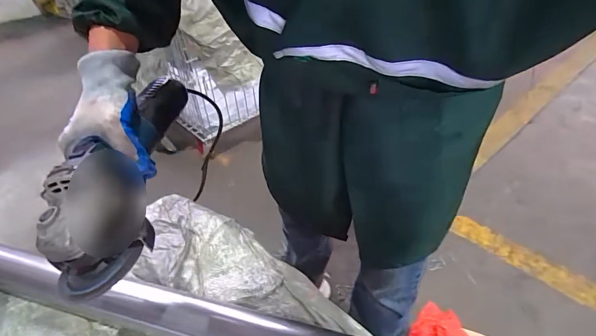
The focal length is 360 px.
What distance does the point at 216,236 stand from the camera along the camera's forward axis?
57.1cm

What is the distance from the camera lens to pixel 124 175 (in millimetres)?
377

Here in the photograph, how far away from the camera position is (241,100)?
1702 mm

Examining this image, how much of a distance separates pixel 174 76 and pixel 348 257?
3.366ft

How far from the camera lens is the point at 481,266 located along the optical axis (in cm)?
118.9

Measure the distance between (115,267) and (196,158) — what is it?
55.92 inches

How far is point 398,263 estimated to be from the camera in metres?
0.633

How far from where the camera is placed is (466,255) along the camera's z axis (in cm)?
122.2

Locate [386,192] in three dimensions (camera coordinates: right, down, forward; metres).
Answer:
(0.137, 0.038, 0.571)

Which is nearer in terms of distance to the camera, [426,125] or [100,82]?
[100,82]

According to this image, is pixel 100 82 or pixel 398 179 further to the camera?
pixel 398 179

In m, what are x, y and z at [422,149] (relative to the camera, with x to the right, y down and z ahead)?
(0.176, -0.026, 0.520)

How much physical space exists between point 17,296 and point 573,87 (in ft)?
7.512

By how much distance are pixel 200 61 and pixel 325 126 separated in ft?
3.499

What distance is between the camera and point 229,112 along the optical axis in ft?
5.535

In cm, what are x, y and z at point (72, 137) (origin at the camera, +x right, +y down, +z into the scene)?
(-23.9, -3.3, 37.4)

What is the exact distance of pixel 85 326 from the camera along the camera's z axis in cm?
47.1

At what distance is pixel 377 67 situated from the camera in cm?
28.5

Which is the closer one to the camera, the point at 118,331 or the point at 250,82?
the point at 118,331

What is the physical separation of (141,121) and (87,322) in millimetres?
286

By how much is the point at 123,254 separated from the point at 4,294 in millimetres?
333

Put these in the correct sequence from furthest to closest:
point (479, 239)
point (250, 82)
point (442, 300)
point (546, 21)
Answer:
point (250, 82), point (479, 239), point (442, 300), point (546, 21)

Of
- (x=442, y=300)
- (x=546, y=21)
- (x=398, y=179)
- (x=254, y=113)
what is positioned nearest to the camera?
(x=546, y=21)
